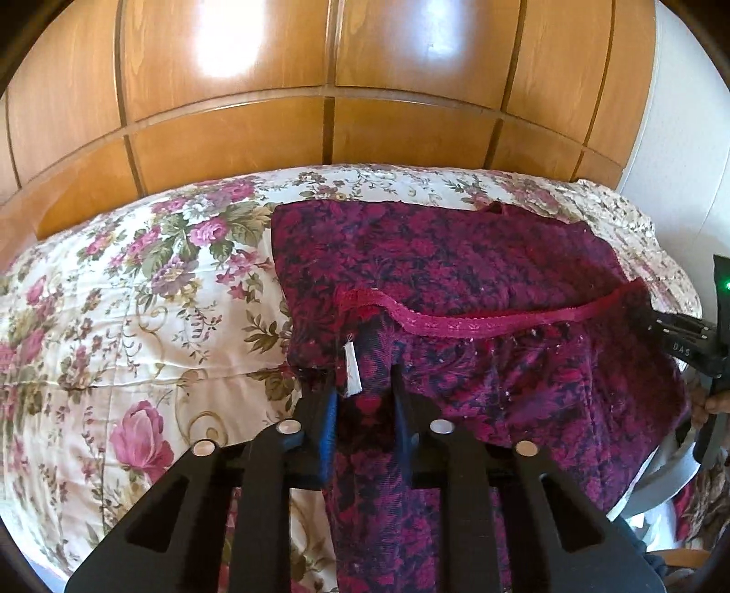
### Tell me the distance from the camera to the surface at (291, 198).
34.8 cm

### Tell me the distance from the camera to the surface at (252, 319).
22.4 cm

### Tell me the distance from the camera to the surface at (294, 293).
18.5 cm

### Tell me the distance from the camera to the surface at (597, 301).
18.9 cm

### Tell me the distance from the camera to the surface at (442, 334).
14.7 cm

